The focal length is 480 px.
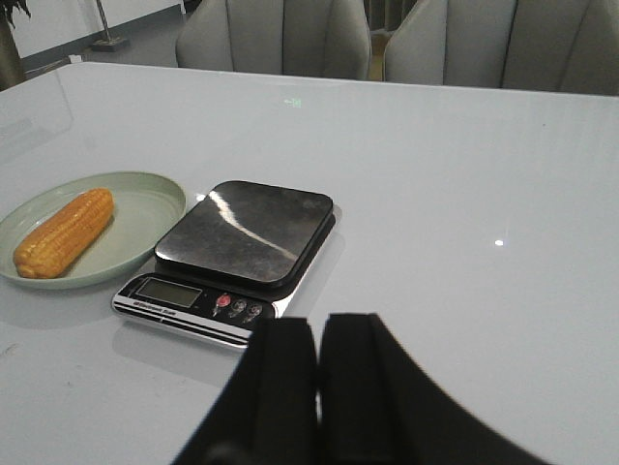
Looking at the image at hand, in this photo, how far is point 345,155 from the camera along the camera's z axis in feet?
2.110

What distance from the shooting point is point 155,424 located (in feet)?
1.098

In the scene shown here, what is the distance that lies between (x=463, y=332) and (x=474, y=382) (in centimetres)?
4.6

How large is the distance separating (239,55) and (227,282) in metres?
0.937

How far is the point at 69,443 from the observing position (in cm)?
32.8

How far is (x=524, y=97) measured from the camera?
2.498ft

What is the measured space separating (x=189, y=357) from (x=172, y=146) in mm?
402

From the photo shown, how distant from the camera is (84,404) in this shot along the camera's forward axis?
35.2cm

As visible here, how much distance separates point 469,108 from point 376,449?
743mm

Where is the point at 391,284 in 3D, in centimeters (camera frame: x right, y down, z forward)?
(7.7, 5.7, 43.2)

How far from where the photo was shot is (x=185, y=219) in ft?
1.539

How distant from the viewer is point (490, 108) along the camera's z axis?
738 millimetres

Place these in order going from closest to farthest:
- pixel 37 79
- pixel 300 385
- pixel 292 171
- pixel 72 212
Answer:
pixel 300 385 → pixel 72 212 → pixel 292 171 → pixel 37 79

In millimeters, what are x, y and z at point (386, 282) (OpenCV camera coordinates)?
(73, 56, 435)

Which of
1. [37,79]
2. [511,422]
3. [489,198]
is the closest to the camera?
[511,422]

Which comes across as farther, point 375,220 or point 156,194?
point 156,194

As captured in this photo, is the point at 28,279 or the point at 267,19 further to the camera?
the point at 267,19

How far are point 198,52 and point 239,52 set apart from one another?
0.103 m

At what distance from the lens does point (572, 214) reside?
501mm

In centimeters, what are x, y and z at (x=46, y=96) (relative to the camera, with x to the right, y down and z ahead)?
(-49.6, -23.8, 91.7)

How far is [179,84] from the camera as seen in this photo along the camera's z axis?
3.036 feet

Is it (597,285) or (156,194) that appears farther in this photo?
(156,194)

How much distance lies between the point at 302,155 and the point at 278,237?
241 millimetres
